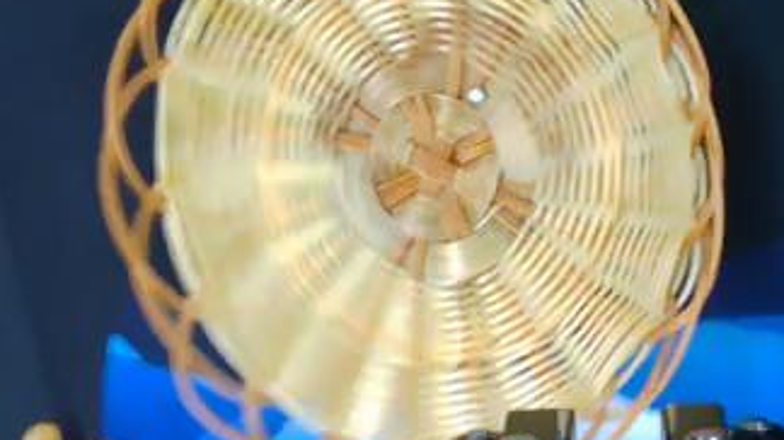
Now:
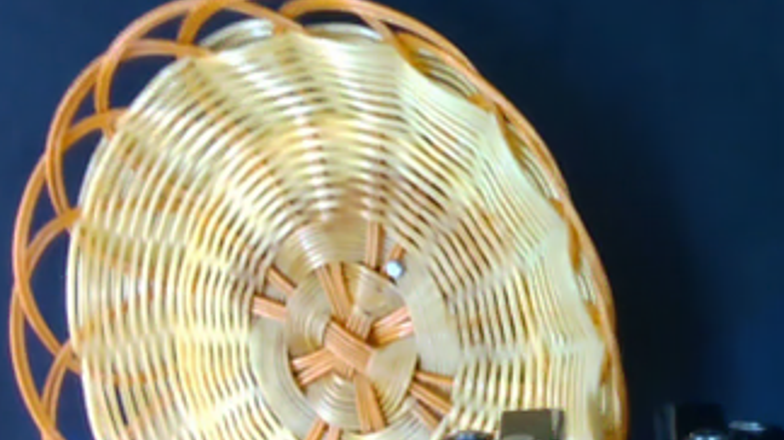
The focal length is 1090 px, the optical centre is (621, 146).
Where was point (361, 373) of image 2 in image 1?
[447, 188]
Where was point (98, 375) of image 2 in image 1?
[185, 216]
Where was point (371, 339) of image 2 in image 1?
[454, 159]
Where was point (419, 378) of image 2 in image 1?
[503, 187]
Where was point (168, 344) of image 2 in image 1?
[252, 184]
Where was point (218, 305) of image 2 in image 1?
[303, 144]
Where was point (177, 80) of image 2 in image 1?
out of view
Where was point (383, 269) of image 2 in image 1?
[465, 96]
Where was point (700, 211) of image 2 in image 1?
[750, 25]
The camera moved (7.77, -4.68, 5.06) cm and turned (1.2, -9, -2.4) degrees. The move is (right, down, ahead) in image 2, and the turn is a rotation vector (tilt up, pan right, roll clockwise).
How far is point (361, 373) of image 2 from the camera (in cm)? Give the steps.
In image 1: (447, 188)
Lens distortion: small
Without the rotation = (447, 188) rotated by (-1.2, 9, 2.4) degrees = (617, 207)
Disparity in x = 617 - 361 = 256 px
Pixels from centre = 617 - 621 = -4 px
Depth = (focal length · move right - pixels from centre · move ahead) / disparity = (1090 · 7.77 - (-4) · 5.06) / 256 = (8469.3 - (-20.24)) / 256 = 8489.54 / 256 = 33.2 cm
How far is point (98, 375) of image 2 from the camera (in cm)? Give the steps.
In image 1: (185, 216)
Lens distortion: small
Without the rotation = (185, 216) rotated by (-1.2, 9, 2.4) degrees = (370, 221)
Disparity in x = 370 - 98 = 272 px
Pixels from centre = 370 - 621 = -251 px
Depth = (focal length · move right - pixels from centre · move ahead) / disparity = (1090 · 7.77 - (-251) · 5.06) / 272 = (8469.3 - (-1270.06)) / 272 = 9739.36 / 272 = 35.8 cm
